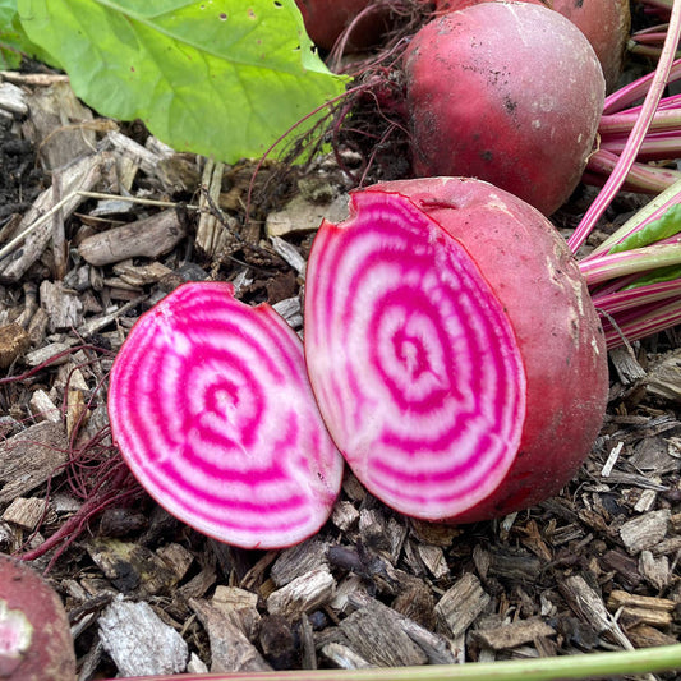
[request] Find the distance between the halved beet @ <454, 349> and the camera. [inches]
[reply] 9.5 inches
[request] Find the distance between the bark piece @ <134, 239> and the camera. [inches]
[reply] 12.5 inches
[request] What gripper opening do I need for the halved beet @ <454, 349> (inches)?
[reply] 3.1 inches
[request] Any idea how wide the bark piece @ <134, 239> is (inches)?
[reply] 0.4 inches
